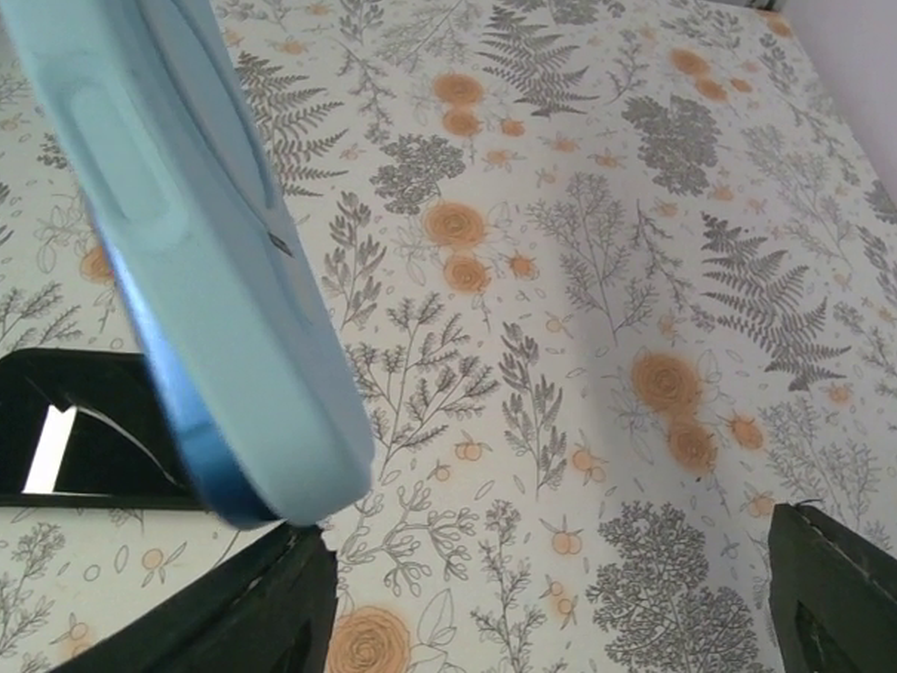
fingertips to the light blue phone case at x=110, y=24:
4 in
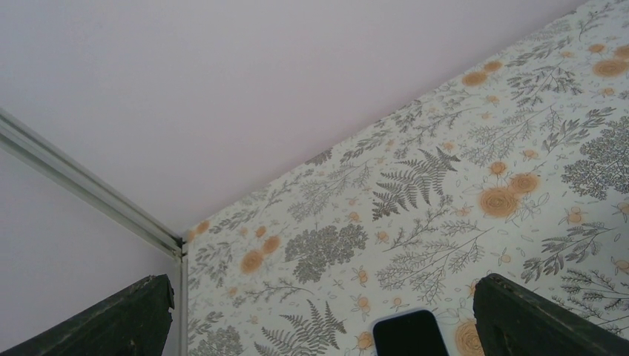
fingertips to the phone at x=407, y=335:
12 in
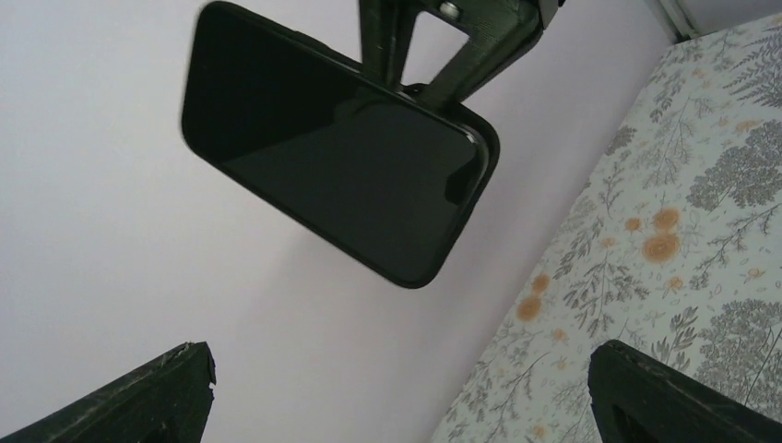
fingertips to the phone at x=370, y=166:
4 in
